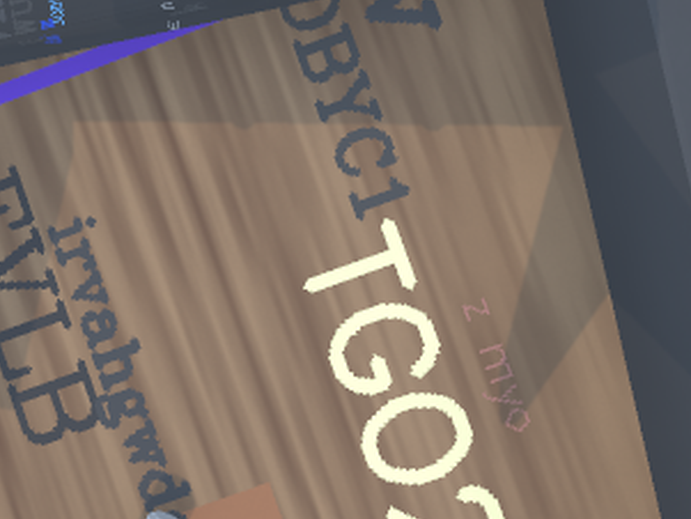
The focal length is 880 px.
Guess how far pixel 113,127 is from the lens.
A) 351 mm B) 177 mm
B)
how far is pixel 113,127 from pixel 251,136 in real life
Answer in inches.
1.1 in.
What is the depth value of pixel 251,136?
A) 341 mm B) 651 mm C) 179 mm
C)
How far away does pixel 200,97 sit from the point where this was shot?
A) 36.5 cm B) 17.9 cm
B)
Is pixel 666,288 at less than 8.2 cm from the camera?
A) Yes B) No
B)
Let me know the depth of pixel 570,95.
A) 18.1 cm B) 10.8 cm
A)
